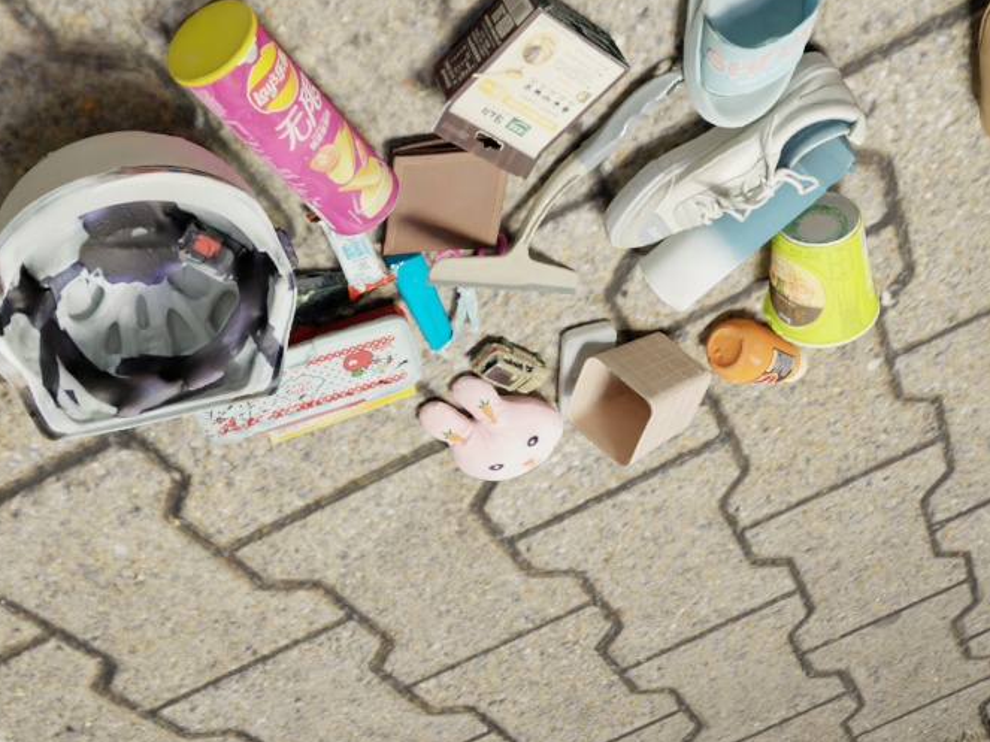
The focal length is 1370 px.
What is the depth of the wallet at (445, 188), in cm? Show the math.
Edges: (385, 222), (501, 222)
Actual size parallel to the image plane ≈ 9.7 cm
Apparent size = 501 − 385 = 116 px
Distance from the camera = focal length × actual size / apparent size = 1370 × 9.7 / 116 = 114.6 cm
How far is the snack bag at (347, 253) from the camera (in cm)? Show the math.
Edges: (307, 209), (355, 298)
Actual size parallel to the image plane ≈ 8.5 cm
Apparent size = √((355 − 307)² + (298 − 209)²) = 101 px
Distance from the camera = focal length × actual size / apparent size = 1370 × 8.5 / 101 = 115.3 cm
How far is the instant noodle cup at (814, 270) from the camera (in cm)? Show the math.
Edges: (826, 192), (826, 347)
Actual size parallel to the image plane ≈ 14.9 cm
Apparent size = 347 − 192 = 155 px
Distance from the camera = focal length × actual size / apparent size = 1370 × 14.9 / 155 = 131.7 cm
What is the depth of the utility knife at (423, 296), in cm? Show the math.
Edges: (403, 254), (441, 349)
Actual size parallel to the image plane ≈ 9.4 cm
Apparent size = √((441 − 403)² + (349 − 254)²) = 102 px
Distance from the camera = focal length × actual size / apparent size = 1370 × 9.4 / 102 = 126.3 cm
